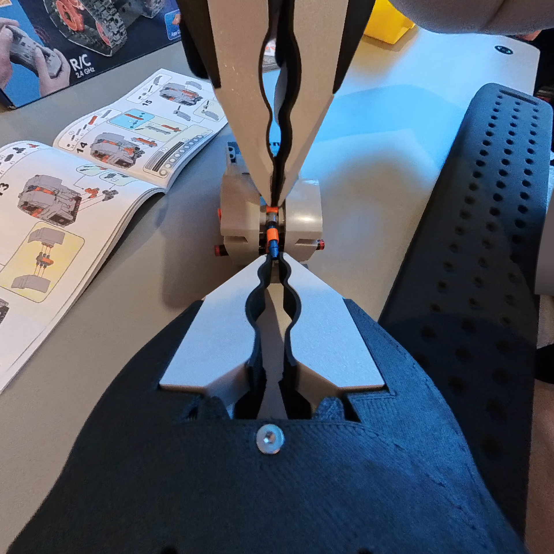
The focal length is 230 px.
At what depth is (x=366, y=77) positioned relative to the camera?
348 mm

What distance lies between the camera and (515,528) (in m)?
0.114

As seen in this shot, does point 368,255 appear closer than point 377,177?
Yes

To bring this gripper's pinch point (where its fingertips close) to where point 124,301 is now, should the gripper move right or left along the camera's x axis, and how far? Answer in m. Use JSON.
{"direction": "left", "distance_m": 0.109}

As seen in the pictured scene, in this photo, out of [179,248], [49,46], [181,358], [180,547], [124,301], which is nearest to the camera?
[180,547]

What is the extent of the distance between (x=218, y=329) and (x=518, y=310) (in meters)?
0.216

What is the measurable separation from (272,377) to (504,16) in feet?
1.224

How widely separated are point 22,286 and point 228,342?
0.182m

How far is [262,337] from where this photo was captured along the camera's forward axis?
0.166m

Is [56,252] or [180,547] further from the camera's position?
[56,252]

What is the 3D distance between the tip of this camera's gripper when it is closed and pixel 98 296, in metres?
0.132

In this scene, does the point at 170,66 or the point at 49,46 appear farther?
the point at 170,66

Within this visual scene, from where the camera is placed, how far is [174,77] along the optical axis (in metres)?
0.298

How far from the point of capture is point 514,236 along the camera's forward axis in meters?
0.202

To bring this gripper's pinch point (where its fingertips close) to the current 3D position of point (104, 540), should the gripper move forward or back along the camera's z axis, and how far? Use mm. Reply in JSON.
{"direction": "back", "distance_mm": 115}

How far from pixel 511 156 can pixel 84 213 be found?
1.377ft

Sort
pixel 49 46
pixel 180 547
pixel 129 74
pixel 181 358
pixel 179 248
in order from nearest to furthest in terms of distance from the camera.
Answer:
pixel 180 547 < pixel 181 358 < pixel 179 248 < pixel 49 46 < pixel 129 74

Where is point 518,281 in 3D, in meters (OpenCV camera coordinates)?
(0.189, 0.003, 0.182)

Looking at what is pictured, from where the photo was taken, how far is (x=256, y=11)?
0.097 m

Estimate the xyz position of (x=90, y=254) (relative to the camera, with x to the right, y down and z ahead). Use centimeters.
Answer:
(-13.6, -1.6, 17.0)

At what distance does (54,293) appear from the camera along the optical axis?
0.529ft

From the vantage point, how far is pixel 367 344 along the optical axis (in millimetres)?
76

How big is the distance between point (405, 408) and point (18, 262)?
24.7 centimetres

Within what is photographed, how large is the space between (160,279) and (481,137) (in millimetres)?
374

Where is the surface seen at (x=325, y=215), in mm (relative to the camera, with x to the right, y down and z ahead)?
(46, -58, 221)

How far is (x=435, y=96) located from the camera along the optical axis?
342 millimetres

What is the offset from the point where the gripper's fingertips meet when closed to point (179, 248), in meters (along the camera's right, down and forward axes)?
(-0.079, -0.009, 0.038)
